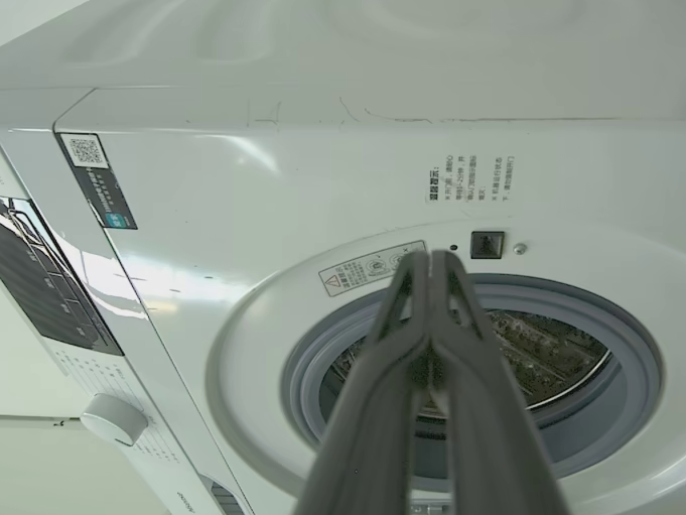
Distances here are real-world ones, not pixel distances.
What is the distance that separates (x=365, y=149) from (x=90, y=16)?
32.2cm

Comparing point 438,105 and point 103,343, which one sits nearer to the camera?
point 438,105

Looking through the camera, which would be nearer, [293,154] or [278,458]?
[293,154]

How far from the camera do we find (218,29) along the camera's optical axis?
40.1 cm

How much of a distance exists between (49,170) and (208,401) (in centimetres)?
23.3

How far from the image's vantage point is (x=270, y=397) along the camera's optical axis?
473mm

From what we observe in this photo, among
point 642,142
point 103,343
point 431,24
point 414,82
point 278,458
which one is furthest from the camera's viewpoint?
point 278,458

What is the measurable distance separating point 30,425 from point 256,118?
165.3 cm

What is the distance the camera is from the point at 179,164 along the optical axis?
0.963ft

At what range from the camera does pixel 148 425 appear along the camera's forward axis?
1.665ft

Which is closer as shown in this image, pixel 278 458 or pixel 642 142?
pixel 642 142

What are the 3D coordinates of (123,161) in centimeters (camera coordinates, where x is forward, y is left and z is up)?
(29.9, 12.2, 5.4)

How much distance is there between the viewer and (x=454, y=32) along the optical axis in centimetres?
36.2

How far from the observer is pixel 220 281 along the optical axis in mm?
354

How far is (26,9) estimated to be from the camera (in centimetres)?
83.8

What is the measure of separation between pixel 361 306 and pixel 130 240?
0.160 m

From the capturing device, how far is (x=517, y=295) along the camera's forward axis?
1.144 feet

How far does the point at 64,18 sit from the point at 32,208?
205mm

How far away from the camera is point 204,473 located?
55.6 cm

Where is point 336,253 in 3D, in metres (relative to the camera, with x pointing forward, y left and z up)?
(0.345, 0.004, 0.003)

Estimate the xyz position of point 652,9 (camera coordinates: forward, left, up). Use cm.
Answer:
(38.5, -26.7, 21.7)

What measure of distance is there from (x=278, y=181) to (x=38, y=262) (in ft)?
0.650

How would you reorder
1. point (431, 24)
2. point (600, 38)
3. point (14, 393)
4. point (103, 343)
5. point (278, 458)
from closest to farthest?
1. point (600, 38)
2. point (431, 24)
3. point (103, 343)
4. point (278, 458)
5. point (14, 393)
